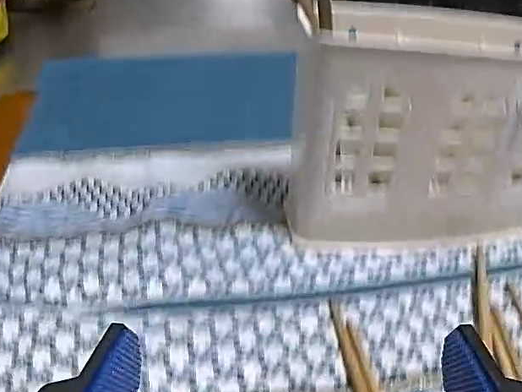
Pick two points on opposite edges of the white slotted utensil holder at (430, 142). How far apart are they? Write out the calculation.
Physical size ≈ 15.9 cm
Edge pixels: (428, 246), (443, 8)
Size in the image = √((443 − 428)² + (246 − 8)²) = 238 px
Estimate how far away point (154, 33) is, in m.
0.690
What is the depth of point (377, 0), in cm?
80.5
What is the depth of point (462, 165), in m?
0.308
